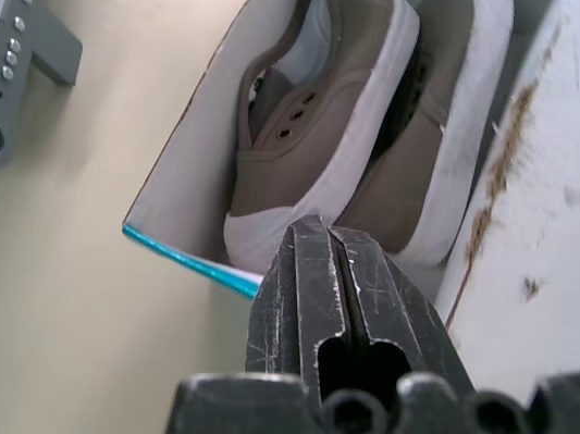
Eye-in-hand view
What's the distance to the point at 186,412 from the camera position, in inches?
Approximately 2 in.
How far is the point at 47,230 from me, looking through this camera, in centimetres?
Its depth is about 25 cm.
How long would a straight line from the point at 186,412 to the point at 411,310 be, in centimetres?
Around 4 cm.
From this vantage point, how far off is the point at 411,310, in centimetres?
It's roughly 7 cm from the lens.
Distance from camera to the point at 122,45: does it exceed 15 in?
No
